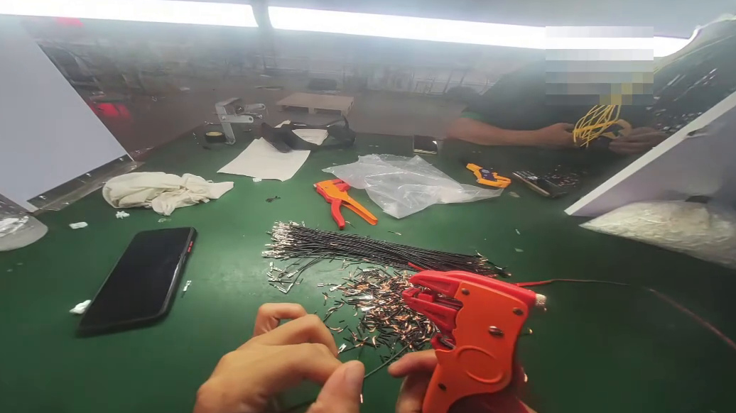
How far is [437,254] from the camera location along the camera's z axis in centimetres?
34.3

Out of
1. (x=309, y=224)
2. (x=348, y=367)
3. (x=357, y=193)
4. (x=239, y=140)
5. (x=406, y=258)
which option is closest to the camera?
(x=348, y=367)

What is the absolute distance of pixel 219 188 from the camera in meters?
0.422

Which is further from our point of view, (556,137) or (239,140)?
(556,137)

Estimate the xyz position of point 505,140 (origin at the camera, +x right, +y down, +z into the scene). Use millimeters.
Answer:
(421, -268, 761)

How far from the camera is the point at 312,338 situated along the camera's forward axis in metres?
0.134

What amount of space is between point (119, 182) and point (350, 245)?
0.405 m

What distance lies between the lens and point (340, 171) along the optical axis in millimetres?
492

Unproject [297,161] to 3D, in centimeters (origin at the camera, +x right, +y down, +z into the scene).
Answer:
(-18.0, -15.3, 56.3)

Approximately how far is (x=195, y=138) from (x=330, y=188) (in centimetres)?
46.7

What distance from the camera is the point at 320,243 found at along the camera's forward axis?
332mm

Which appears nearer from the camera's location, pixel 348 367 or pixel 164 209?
pixel 348 367

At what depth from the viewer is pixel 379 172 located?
450 mm

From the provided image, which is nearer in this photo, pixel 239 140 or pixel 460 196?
pixel 460 196

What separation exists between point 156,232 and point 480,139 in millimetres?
889

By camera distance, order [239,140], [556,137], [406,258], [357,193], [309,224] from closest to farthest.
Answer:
1. [406,258]
2. [309,224]
3. [357,193]
4. [239,140]
5. [556,137]

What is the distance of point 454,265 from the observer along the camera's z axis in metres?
0.330

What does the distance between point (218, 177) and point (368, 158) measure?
1.079 feet

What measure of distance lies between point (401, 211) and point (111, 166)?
2.104ft

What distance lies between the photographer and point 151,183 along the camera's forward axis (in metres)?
0.341

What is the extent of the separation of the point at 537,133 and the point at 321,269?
81.7cm

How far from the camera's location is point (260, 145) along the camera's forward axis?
610 millimetres

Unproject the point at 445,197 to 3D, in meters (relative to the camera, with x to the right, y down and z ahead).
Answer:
(0.154, -0.023, 0.478)
